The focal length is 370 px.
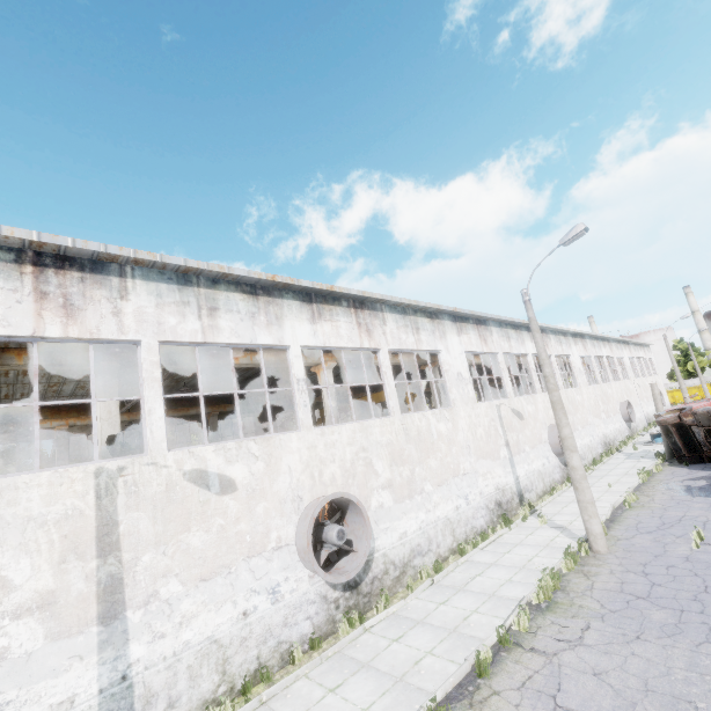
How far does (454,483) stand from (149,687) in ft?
37.0

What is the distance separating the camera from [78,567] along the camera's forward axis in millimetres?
6734

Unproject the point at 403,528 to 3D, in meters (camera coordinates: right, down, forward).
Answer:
(1.62, 5.84, 12.37)

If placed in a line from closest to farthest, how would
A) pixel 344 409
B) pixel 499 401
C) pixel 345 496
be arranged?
pixel 345 496 < pixel 499 401 < pixel 344 409

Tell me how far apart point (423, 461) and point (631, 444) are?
88.2 ft

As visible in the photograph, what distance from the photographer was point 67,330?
302 inches

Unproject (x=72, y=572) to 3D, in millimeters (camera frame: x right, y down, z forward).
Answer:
(-5165, 3973, 6663)

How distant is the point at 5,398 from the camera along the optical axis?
18498 millimetres

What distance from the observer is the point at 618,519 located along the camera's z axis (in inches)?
562

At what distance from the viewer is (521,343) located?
23.4 metres

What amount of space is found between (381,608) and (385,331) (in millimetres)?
9156

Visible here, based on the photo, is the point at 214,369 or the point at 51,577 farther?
the point at 214,369

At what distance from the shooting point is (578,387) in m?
28.9

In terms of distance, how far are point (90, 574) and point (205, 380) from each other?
1710 cm

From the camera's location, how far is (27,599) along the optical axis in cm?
620

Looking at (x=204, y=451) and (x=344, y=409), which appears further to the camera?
(x=344, y=409)

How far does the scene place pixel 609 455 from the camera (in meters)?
27.0

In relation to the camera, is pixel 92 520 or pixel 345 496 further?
pixel 345 496

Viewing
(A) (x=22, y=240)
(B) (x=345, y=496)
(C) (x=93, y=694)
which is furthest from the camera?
(B) (x=345, y=496)

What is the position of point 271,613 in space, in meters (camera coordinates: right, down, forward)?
(-2.01, 6.20, 8.77)

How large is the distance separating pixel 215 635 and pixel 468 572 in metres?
7.92

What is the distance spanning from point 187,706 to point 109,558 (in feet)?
11.0

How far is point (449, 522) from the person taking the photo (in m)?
14.0
